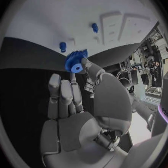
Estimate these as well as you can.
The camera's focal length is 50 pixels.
(1) In this image, which is closer: point (89, 52) or point (50, 40)?
Solution: Point (50, 40)
(2) Estimate how far point (50, 40) lies from point (56, 46) in the physical scene.
Solution: 30 millimetres
(3) Which is closer to the camera if you compare point (69, 45) and point (107, 44)?
Solution: Point (69, 45)
(4) depth from camera for point (73, 28)
Solution: 91 millimetres
(5) Can you tell how far point (42, 60) is from the camera?
Solution: 169 millimetres
